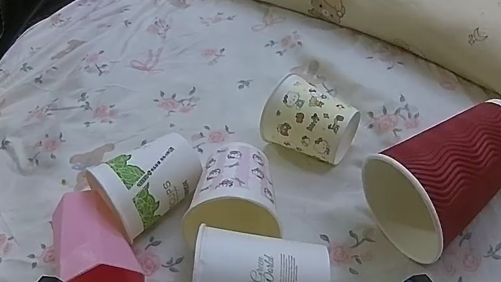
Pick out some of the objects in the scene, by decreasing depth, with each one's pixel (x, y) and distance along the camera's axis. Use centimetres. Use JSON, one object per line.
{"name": "white paper cup", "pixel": [298, 114], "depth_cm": 32.5}
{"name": "white paper cup", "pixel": [141, 185], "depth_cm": 29.1}
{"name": "white paper cup", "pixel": [235, 190], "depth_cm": 25.7}

